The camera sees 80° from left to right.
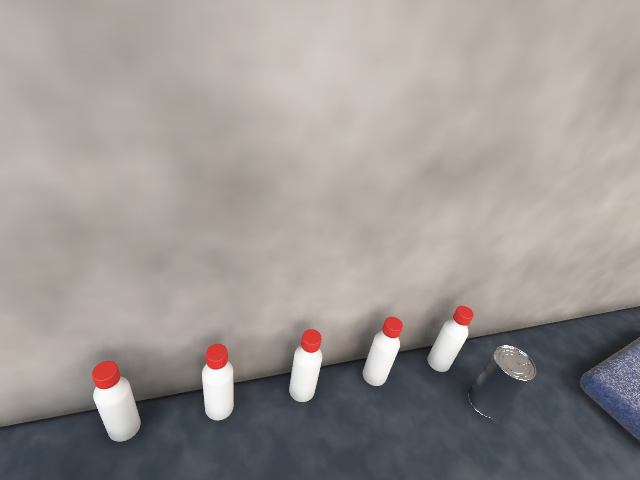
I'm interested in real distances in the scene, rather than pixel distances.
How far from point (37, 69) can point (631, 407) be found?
1.041 m

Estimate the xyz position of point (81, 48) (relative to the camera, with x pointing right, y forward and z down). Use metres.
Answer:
(-0.212, 0.339, -0.170)

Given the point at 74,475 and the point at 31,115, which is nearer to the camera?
the point at 31,115

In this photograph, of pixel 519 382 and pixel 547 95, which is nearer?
pixel 547 95

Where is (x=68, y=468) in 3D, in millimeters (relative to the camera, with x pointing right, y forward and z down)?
(-374, 568, 339)

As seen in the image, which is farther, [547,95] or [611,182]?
[611,182]

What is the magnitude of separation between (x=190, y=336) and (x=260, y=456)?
0.736ft

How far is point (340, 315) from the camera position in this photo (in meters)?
0.691

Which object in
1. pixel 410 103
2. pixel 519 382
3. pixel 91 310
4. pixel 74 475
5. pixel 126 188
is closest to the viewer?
pixel 126 188

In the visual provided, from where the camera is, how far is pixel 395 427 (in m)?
0.685

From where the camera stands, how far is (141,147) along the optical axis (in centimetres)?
40.7

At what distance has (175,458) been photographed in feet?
1.960

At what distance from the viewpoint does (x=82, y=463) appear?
575 mm

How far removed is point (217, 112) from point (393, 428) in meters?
0.597

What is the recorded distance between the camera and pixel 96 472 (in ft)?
1.865

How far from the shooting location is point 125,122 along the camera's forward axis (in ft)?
1.269

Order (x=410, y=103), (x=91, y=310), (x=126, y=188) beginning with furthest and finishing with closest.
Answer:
(x=91, y=310)
(x=410, y=103)
(x=126, y=188)

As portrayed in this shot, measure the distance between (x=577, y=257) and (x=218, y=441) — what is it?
0.790m

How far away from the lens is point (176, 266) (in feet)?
1.694

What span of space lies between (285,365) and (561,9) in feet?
2.249

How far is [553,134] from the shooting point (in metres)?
0.570

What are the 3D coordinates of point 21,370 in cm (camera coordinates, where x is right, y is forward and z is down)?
(-42.9, 55.0, 18.8)

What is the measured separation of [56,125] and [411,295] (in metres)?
0.591
